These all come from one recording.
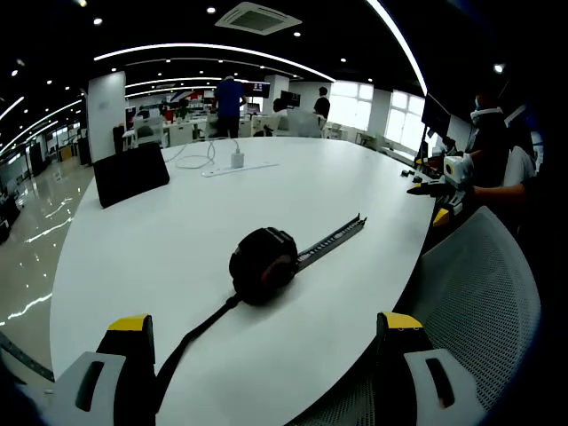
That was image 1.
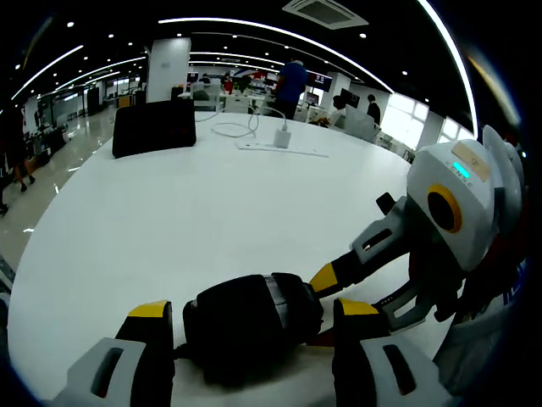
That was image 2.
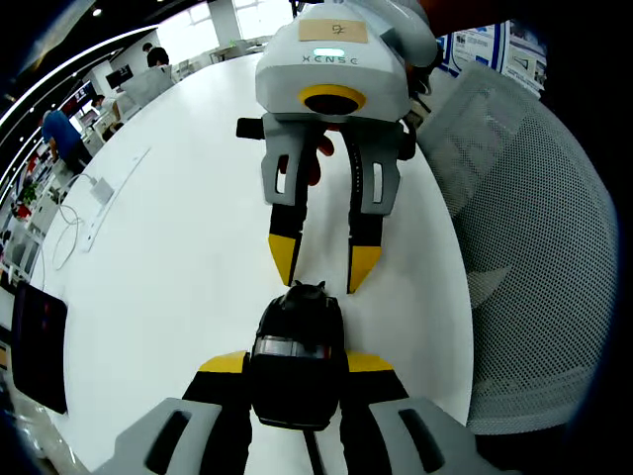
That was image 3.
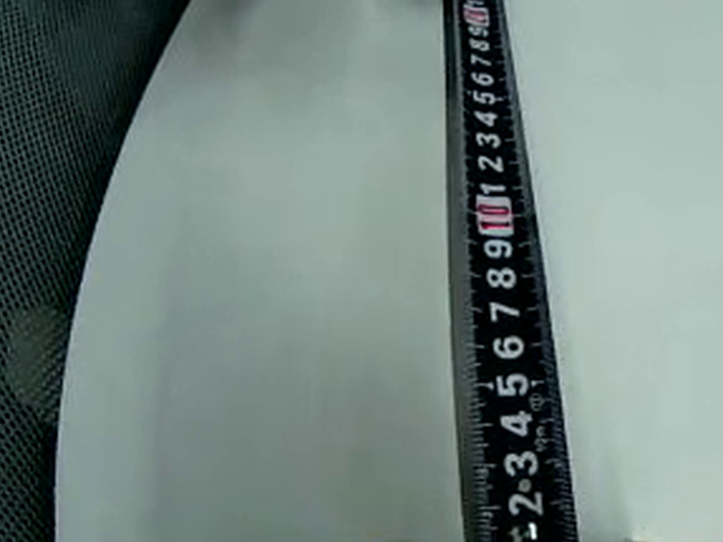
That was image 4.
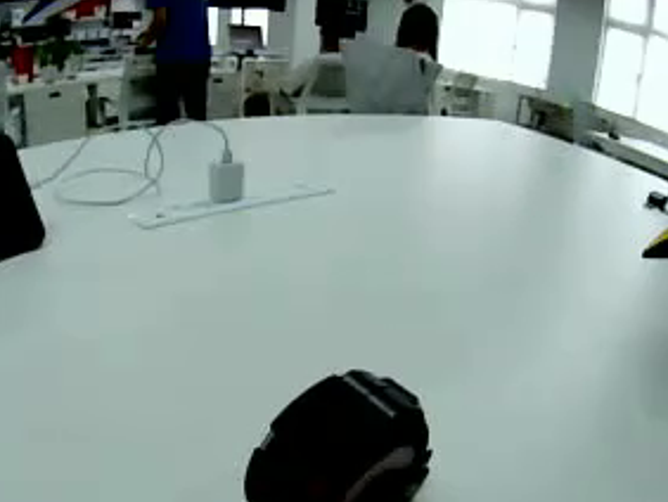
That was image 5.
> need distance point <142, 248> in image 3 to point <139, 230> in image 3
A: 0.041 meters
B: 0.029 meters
A
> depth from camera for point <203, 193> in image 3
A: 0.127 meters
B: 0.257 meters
B
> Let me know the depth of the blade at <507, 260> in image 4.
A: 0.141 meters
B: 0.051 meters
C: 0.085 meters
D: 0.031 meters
A
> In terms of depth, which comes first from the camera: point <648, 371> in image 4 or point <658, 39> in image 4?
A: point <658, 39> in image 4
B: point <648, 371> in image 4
B
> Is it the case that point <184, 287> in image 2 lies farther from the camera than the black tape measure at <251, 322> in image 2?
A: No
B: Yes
B
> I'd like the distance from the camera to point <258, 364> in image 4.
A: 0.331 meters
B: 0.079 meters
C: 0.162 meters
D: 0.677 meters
C
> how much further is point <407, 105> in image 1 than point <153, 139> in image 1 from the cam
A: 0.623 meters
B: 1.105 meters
B
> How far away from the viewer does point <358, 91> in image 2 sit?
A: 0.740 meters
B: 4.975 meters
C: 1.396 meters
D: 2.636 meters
B
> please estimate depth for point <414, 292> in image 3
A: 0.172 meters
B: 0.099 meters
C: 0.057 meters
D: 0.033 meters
A
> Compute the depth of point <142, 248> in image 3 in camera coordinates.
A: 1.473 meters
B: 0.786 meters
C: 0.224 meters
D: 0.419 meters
C
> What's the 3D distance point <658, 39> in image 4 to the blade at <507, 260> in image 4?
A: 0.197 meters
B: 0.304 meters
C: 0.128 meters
C
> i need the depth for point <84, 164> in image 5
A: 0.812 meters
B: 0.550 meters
A
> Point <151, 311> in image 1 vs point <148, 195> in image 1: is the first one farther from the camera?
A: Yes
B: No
B
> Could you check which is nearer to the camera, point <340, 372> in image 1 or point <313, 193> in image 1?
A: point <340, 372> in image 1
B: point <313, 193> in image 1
A
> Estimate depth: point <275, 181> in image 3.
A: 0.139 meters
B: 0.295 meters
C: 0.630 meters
A
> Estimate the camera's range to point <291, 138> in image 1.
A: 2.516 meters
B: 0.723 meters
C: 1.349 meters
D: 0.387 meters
C
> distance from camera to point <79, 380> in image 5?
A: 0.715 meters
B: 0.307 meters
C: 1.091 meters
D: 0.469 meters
B
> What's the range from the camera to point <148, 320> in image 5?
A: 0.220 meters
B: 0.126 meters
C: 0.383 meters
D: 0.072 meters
C
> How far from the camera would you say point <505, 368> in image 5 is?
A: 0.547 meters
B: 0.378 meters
B
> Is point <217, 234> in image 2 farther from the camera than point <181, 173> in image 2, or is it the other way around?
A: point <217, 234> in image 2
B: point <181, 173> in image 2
B
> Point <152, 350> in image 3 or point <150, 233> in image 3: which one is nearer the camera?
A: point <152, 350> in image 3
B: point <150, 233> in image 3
A
